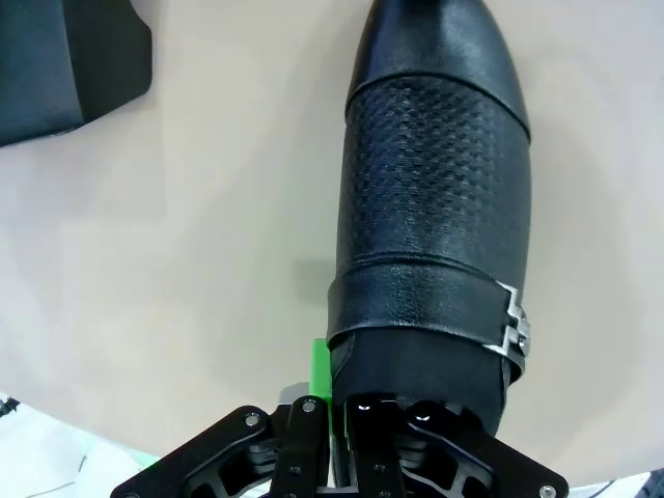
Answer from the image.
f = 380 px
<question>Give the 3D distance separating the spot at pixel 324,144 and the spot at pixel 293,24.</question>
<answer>6.6 centimeters.</answer>
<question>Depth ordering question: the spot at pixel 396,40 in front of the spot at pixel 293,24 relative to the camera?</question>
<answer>Yes.</answer>
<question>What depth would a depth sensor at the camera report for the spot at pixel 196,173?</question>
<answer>20.2 centimeters.</answer>
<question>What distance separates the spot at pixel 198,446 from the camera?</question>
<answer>8.7 centimeters.</answer>
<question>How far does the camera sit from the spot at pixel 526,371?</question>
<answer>21.3 centimeters.</answer>
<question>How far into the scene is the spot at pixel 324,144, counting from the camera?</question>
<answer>18.5 centimeters.</answer>
